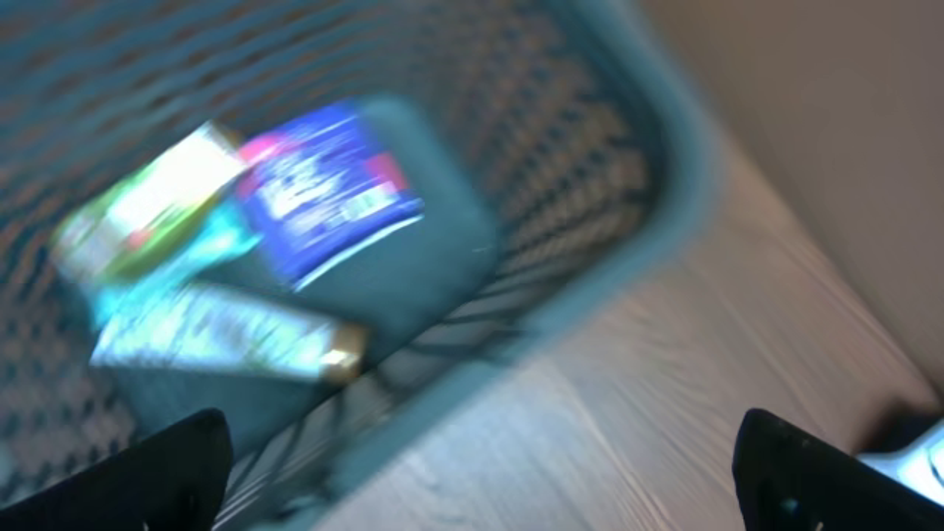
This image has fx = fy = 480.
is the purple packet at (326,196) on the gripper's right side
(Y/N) N.
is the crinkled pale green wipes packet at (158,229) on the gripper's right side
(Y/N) N.
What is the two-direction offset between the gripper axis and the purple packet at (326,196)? Left 12.5 centimeters, then down 5.3 centimeters.
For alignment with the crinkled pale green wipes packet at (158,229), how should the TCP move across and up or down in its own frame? Left 25.0 centimeters, then down 6.6 centimeters.
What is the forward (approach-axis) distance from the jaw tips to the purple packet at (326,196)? 31.9 centimeters.
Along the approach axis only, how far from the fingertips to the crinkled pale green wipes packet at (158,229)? 27.9 centimeters.
